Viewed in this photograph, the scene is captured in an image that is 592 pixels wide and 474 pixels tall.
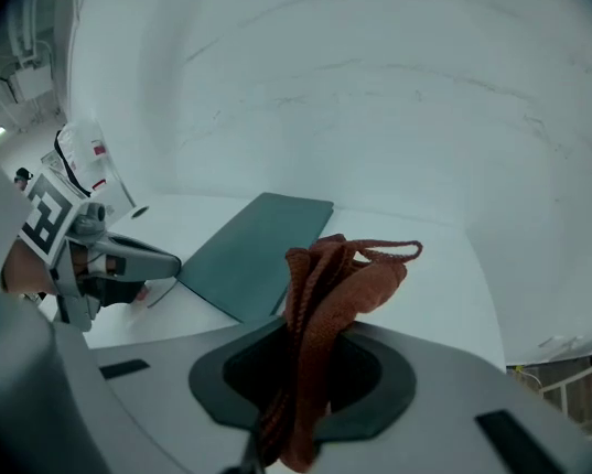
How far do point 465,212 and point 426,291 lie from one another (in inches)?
5.91

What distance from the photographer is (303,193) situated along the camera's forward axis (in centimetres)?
29.1

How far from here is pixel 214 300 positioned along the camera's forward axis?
0.176 meters

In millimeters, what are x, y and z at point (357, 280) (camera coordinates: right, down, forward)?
(34, 25, 88)

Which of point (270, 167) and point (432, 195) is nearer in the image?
point (432, 195)

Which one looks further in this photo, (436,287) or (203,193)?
(203,193)

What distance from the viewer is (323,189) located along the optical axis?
269mm

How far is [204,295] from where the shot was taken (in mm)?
181

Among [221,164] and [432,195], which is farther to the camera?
[221,164]

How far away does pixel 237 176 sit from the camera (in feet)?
1.111

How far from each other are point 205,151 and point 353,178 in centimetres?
32.8

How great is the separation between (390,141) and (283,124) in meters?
0.160

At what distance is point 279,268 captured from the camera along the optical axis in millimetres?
192

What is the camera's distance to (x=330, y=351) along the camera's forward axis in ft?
0.240

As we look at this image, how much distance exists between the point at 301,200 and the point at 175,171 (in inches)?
16.76

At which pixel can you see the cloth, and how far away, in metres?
[333, 290], 0.089 metres

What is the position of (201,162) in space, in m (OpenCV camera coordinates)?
(-0.234, -0.180, 0.364)

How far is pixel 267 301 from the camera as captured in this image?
166mm
